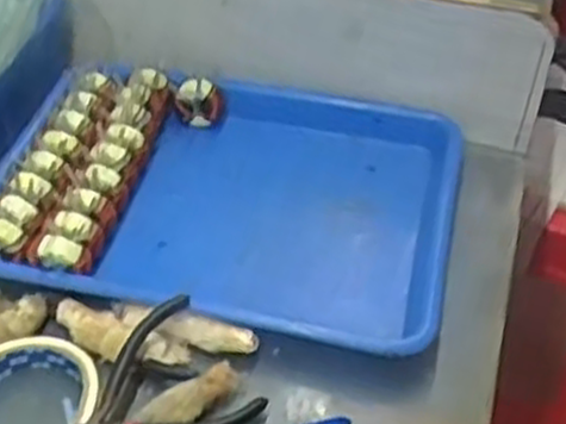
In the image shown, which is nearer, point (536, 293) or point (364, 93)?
point (364, 93)

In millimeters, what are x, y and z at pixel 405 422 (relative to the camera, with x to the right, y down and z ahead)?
(74, 127, 554)

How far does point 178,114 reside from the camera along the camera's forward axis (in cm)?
74.2

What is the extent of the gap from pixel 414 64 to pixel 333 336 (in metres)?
0.255

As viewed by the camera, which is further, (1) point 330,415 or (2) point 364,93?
(2) point 364,93

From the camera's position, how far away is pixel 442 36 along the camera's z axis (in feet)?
2.226

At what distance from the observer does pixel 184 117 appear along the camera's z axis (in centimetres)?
74.7

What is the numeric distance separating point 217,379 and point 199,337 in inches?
1.72

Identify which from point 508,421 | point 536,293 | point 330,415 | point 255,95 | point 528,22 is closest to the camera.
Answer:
point 330,415

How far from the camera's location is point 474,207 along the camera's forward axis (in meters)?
0.696

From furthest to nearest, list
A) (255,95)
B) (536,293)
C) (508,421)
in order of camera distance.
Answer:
(508,421)
(536,293)
(255,95)

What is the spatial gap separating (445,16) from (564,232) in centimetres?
48.0

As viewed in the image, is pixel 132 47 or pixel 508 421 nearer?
pixel 132 47

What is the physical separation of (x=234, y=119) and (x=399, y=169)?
0.143 meters

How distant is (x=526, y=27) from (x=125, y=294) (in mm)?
338

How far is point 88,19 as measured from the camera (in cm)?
77.6

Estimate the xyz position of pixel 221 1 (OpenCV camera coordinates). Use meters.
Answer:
(-0.050, -0.169, 0.728)

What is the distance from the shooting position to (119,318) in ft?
1.907

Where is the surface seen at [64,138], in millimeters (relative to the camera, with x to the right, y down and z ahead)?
(-162, -55, 667)

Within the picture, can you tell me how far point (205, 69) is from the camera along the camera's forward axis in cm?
79.0

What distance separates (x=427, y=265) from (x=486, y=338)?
0.249 feet

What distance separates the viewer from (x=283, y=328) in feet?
1.867

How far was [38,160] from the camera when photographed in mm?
656
